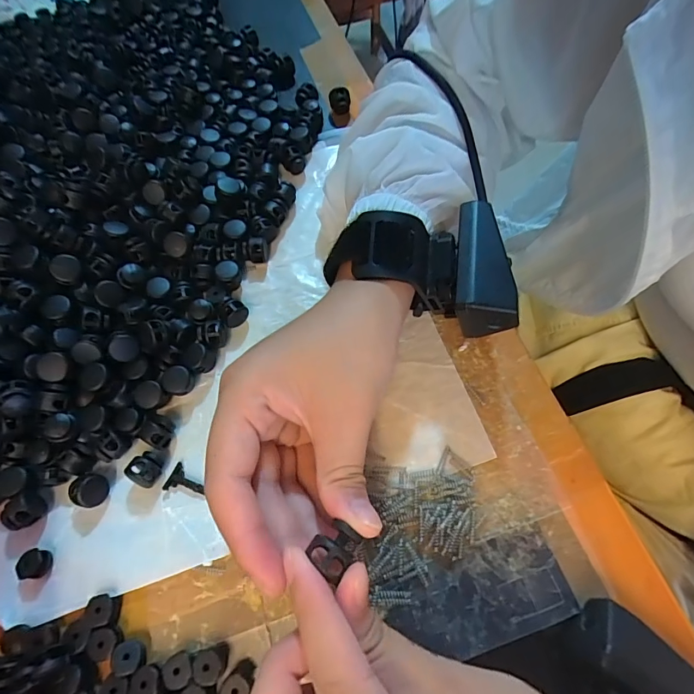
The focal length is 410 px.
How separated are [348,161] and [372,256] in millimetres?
74

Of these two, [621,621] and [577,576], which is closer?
[621,621]

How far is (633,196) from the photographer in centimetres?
23.2

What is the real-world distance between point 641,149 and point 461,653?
27.0 cm

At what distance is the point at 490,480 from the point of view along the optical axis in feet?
0.728

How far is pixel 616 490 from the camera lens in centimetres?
34.0

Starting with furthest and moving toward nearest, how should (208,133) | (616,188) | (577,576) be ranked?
(208,133)
(616,188)
(577,576)

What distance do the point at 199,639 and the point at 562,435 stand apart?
8.49 inches

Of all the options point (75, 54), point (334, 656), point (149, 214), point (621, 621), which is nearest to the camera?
point (334, 656)

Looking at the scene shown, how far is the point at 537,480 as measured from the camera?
0.724ft

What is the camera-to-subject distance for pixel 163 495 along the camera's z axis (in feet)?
0.737

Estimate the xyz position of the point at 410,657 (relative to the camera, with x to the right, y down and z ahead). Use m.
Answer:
(0.022, 0.106, 0.140)

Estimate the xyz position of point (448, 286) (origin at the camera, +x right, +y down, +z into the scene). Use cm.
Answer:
(5.2, -3.1, 21.2)

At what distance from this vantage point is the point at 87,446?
228 mm

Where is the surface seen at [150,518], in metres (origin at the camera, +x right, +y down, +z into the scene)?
(-0.105, 0.092, 0.221)

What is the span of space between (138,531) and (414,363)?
0.587 ft

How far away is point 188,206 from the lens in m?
0.283

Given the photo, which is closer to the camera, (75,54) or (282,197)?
(282,197)

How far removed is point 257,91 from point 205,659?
383 millimetres

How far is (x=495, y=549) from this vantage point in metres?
0.208

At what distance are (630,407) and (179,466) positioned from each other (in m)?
0.325

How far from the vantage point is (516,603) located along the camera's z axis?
0.199 metres

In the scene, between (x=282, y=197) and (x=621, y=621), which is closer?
(x=621, y=621)
